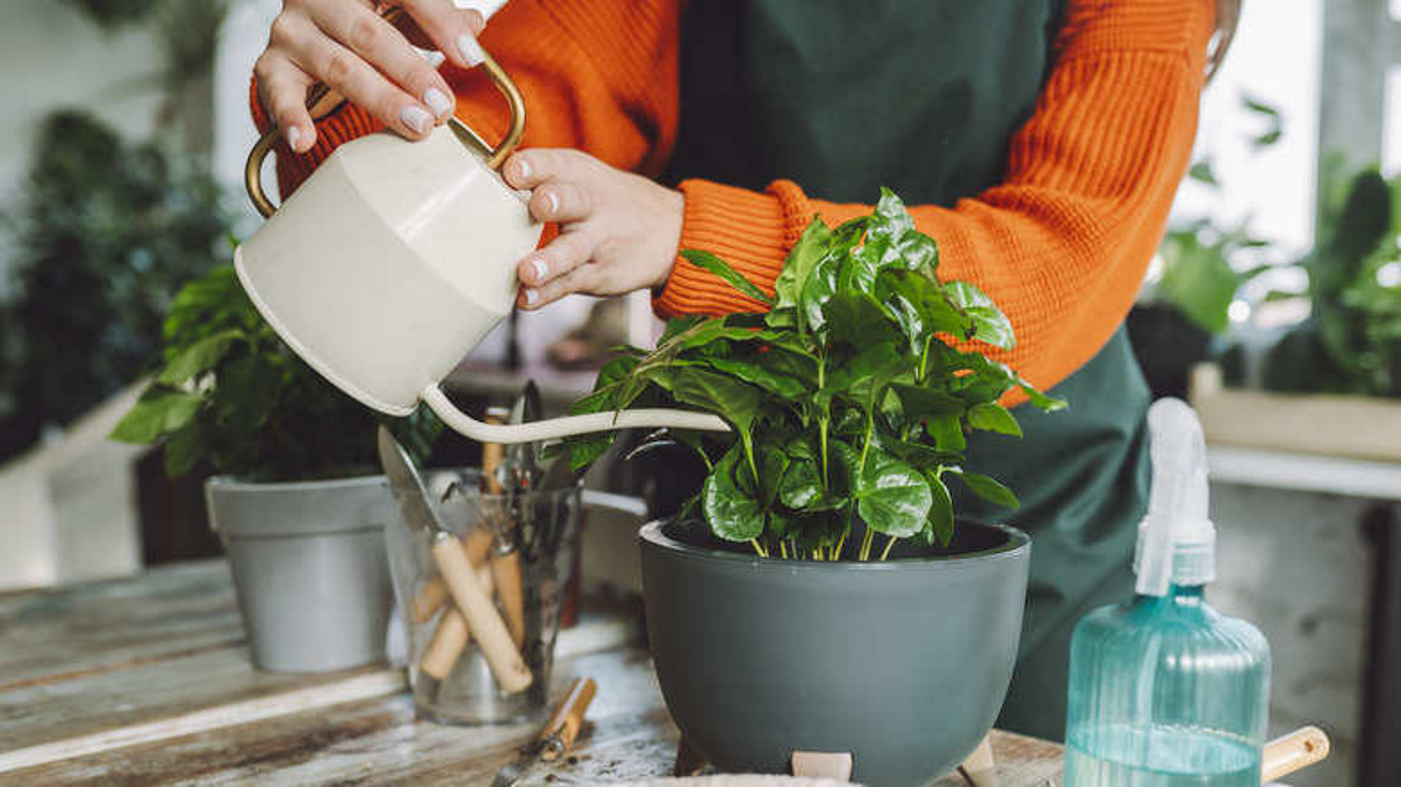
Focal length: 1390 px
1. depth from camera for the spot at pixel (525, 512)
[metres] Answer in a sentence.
Seen from the camera, the spot at pixel (525, 512) lies at a depth of 0.824 m.
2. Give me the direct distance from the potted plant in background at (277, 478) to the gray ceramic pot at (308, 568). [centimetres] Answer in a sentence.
Between the potted plant in background at (277, 478) and the gray ceramic pot at (308, 568), the distance is 8.1 cm.
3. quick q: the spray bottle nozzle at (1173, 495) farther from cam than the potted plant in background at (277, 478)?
No.
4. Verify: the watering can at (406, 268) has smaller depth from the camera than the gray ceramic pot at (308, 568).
Yes.
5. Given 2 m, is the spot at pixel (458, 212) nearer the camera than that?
Yes.
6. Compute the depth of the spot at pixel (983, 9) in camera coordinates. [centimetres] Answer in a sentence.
Relative to the camera, the spot at pixel (983, 9) sits at a depth of 92.7 cm.
